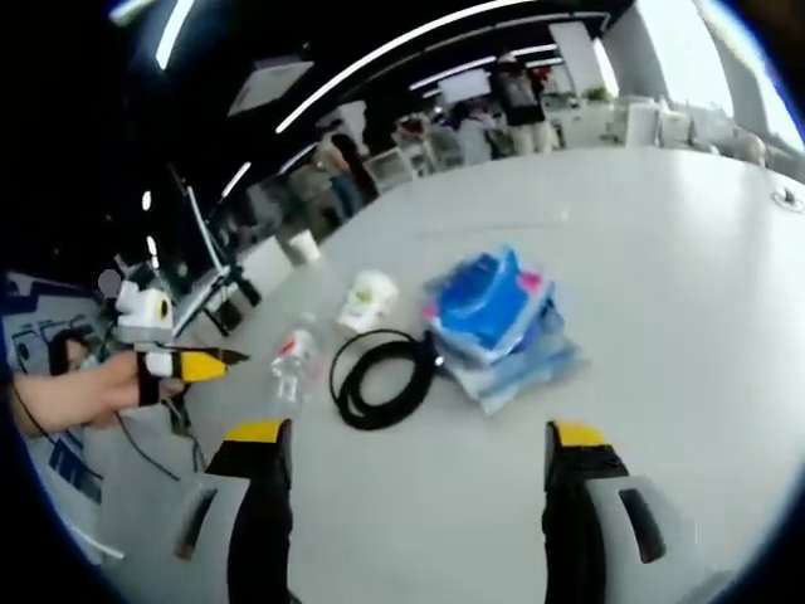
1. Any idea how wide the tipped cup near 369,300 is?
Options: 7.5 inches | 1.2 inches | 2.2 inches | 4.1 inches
2.2 inches
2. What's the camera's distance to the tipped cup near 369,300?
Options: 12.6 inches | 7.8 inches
12.6 inches
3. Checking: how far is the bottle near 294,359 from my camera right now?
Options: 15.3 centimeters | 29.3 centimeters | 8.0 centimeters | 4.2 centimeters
29.3 centimeters
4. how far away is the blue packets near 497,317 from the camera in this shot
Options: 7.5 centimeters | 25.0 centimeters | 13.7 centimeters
25.0 centimeters
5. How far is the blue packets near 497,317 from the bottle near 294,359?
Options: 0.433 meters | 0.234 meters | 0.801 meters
0.234 meters
